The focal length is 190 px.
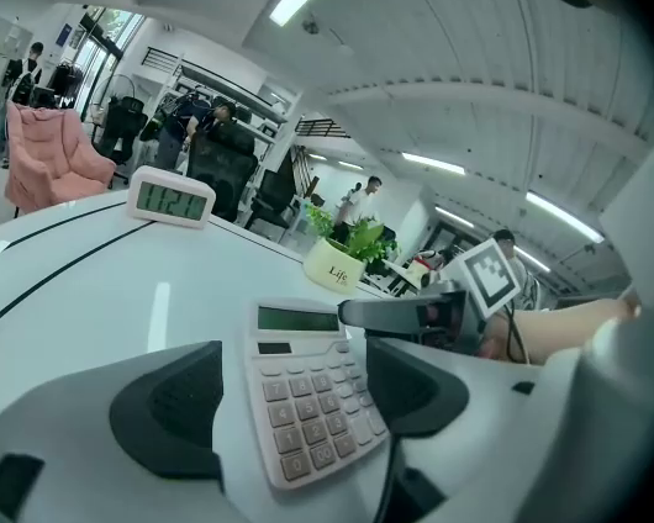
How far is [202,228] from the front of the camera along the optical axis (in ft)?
0.971

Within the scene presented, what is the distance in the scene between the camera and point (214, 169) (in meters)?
1.052

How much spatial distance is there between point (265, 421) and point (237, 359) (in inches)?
2.43

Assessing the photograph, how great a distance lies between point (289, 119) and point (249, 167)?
2476 mm

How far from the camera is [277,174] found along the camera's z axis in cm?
233.7

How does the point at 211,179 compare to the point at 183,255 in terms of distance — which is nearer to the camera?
the point at 183,255

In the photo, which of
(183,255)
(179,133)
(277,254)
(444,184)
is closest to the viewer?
(183,255)

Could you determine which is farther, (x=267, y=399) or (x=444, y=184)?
(x=444, y=184)

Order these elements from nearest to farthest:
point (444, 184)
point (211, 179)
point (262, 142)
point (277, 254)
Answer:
point (277, 254)
point (211, 179)
point (262, 142)
point (444, 184)

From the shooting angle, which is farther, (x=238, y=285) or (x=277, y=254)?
(x=277, y=254)

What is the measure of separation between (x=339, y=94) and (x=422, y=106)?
1.502m

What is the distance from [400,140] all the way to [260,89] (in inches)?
134.44

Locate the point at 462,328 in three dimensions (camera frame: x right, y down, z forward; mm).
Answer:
(121, 59, 147)

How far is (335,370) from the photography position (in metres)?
0.157

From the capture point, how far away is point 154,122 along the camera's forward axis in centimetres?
122.5

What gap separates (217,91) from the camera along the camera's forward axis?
1.855m

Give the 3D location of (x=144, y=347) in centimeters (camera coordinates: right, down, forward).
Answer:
(-13.4, 6.8, 9.4)

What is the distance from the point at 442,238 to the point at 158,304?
21.911 feet

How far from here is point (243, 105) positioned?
2.186 metres

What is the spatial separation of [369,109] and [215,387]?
155.87 inches

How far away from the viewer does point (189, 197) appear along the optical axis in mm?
243

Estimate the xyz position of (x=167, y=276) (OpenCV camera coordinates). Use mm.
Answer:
(-176, 19, 162)

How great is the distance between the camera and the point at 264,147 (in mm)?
2937
